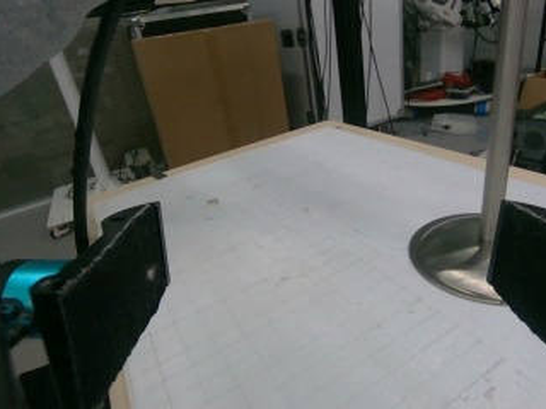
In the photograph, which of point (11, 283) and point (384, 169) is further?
point (384, 169)

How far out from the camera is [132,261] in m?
0.081

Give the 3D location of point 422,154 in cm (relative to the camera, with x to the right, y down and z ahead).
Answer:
(24.8, -8.3, 60.3)

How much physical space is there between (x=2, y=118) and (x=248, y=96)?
1.716 meters

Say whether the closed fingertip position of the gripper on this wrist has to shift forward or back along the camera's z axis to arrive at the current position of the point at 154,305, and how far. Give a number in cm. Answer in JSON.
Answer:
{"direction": "back", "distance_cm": 2.1}

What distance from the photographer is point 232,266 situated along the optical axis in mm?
412

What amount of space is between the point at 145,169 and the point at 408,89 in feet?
7.343

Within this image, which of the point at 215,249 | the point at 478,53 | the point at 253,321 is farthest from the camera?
the point at 478,53

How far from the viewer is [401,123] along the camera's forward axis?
10.111 feet

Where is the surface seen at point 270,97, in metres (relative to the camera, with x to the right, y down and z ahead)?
(-0.013, -0.663, 2.307)

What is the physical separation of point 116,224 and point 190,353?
10.24 inches

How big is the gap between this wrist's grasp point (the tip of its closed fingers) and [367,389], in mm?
187

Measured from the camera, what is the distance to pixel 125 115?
2.644m

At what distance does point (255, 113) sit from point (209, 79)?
34.5cm

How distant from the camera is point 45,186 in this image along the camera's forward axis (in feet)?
9.122

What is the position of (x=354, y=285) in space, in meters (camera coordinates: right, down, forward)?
(0.077, 0.076, 0.347)

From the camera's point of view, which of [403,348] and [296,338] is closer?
[403,348]

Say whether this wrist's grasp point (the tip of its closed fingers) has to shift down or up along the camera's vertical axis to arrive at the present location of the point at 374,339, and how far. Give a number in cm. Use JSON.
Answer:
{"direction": "down", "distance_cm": 9.7}

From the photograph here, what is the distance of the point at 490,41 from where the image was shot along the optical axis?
323.4 cm

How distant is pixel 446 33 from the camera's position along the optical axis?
2.999m

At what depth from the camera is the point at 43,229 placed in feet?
7.831

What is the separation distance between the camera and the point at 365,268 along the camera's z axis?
0.366 m

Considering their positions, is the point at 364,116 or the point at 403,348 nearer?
the point at 403,348

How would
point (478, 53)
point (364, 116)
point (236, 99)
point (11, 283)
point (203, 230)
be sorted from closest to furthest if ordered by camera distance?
point (11, 283), point (203, 230), point (364, 116), point (236, 99), point (478, 53)

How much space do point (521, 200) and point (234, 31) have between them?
199.2cm

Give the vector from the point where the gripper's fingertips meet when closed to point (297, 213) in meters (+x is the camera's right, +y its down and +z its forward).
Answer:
(0.020, 0.004, 0.384)

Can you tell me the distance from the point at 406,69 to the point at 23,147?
10.130ft
